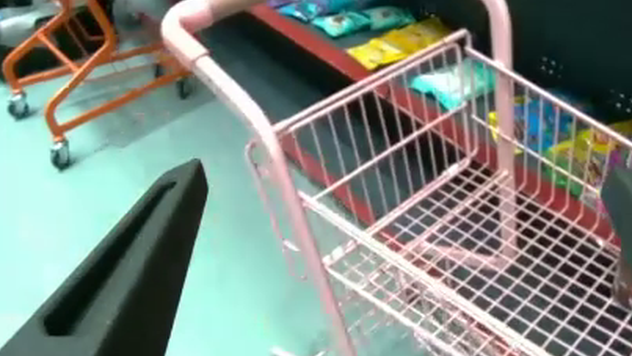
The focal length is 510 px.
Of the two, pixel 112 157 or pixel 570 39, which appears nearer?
pixel 570 39

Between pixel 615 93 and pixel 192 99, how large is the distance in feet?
4.903

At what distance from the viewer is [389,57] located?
3.827 feet

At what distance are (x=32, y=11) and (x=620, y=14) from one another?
220.3 centimetres

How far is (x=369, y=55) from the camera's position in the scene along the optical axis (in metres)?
1.173

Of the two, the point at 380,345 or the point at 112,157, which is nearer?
the point at 380,345

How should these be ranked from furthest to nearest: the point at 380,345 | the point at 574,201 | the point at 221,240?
the point at 221,240, the point at 380,345, the point at 574,201

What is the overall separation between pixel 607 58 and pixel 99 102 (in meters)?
1.774

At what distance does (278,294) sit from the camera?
1.315 meters

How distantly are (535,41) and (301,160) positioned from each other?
736 mm

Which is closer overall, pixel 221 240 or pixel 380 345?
pixel 380 345

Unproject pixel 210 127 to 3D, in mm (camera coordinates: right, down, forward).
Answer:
(-367, -175, 1881)

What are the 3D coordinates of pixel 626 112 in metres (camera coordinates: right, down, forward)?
(0.610, -0.131, 0.962)

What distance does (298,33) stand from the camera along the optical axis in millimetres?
1326

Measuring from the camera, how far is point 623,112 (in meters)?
0.968

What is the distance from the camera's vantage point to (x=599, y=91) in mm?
993

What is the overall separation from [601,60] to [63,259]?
143.6cm

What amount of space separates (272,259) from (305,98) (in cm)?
61.2

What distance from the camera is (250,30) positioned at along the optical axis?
2.140 metres

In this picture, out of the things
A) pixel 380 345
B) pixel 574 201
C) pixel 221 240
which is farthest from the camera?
pixel 221 240

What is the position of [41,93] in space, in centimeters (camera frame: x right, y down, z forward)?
(-109.5, -33.7, 220.2)

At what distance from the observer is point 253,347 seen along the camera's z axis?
3.961 ft

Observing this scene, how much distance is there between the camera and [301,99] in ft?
5.762
